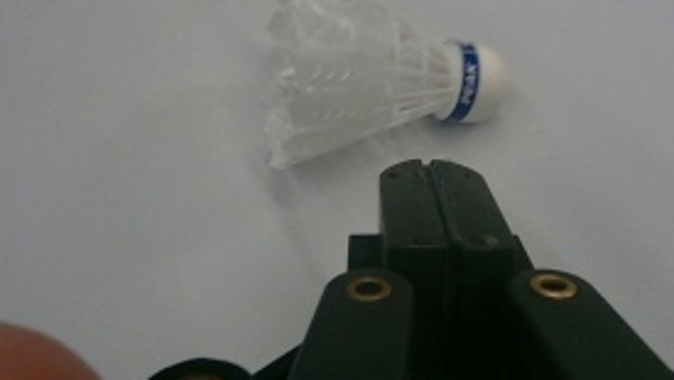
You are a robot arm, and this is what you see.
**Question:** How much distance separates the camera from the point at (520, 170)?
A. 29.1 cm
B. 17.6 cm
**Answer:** B.

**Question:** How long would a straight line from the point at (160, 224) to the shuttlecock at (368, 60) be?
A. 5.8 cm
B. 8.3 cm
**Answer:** B.

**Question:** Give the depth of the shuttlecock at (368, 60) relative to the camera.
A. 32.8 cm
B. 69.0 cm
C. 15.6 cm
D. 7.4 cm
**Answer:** C.

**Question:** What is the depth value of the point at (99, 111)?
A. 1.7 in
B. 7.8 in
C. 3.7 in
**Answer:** B.

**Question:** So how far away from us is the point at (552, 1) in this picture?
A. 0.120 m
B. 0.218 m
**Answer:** B.

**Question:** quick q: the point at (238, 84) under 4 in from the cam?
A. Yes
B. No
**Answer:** B.

